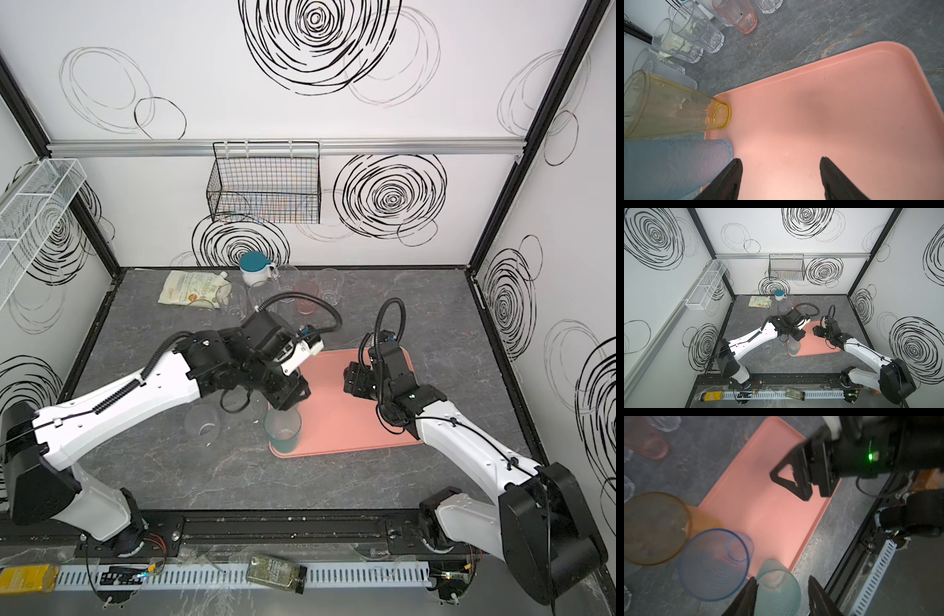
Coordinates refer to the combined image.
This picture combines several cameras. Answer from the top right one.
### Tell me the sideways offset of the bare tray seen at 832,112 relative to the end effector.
right by 3.2 inches

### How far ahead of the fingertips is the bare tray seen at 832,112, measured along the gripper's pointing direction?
3.3 inches

